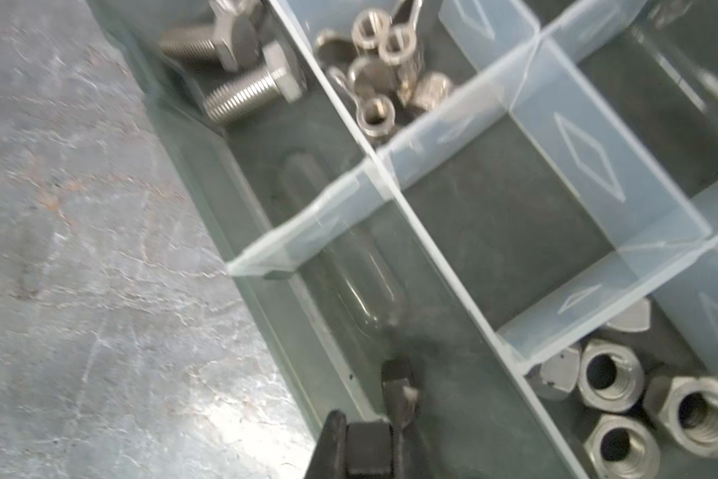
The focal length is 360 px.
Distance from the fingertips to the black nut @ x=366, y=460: 17 mm.
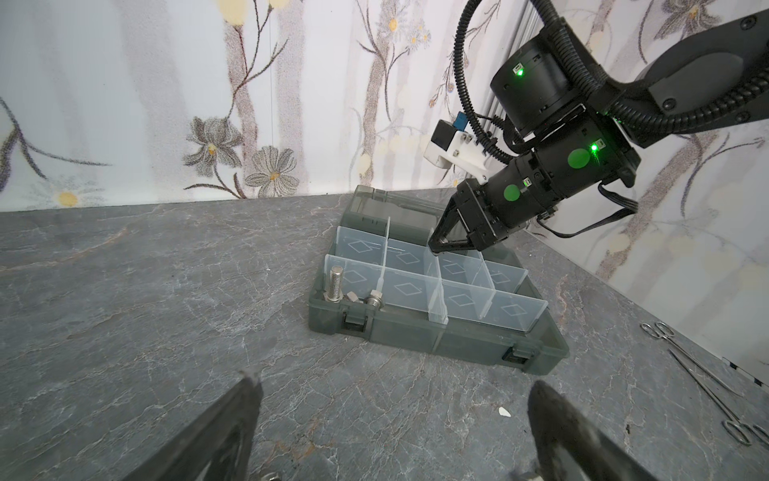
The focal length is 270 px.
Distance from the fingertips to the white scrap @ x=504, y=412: 242 mm.
